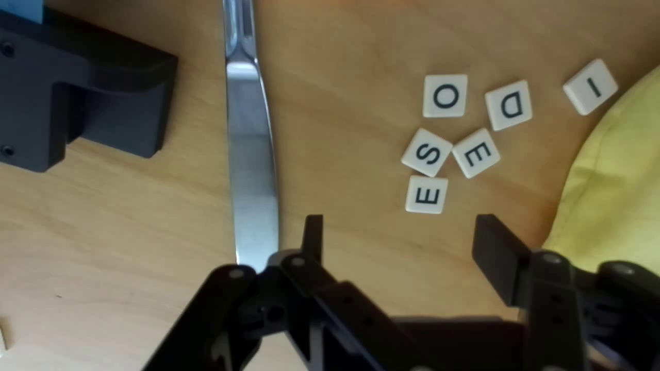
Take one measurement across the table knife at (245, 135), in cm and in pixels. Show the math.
True size ≈ 2.0 cm
Edge pixels: (227, 137), (271, 133)
Apparent size = √((271 − 227)² + (137 − 133)²) = 44 px
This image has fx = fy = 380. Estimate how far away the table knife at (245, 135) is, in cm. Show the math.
Distance from the camera = focal length × true size / apparent size = 380 × 2.0 / 44 = 17.3 cm
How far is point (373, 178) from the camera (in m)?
0.184
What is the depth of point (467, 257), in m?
0.203
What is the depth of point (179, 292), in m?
0.200
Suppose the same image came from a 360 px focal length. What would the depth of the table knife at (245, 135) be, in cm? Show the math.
Distance from the camera = focal length × true size / apparent size = 360 × 2.0 / 44 = 16.4 cm
